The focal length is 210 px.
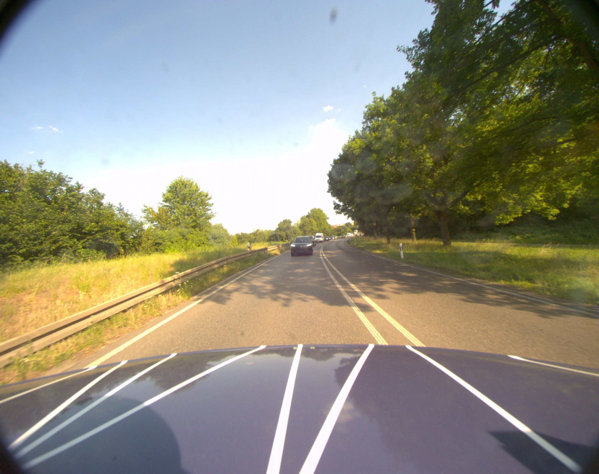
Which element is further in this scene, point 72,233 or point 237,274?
point 72,233

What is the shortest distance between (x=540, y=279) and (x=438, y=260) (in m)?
5.20

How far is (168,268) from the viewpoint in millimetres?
8308

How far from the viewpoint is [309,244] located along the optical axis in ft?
59.1

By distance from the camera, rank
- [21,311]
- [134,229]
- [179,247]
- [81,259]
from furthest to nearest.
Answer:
[179,247]
[134,229]
[81,259]
[21,311]

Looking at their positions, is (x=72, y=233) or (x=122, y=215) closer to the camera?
(x=72, y=233)

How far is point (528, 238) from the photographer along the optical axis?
22878mm

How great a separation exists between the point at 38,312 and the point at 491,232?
134ft

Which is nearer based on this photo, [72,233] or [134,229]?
[72,233]

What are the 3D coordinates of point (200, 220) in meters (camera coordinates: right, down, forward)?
(-12.28, -2.29, 25.65)

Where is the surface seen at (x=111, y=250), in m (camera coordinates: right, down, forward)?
(-15.12, 0.90, 16.86)

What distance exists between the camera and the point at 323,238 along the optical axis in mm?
51558

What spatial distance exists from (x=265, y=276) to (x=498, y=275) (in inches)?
353

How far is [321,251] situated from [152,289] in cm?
1740

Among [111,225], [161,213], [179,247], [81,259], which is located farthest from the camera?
[161,213]

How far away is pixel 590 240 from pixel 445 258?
746 inches

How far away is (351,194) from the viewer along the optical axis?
2054cm

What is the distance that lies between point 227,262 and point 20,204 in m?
12.5

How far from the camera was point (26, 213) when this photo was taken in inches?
442

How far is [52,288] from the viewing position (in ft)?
16.8

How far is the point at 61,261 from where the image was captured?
494 inches

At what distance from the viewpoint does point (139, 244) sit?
2002 centimetres

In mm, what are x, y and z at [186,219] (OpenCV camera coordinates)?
(-12863, -2183, 23684)
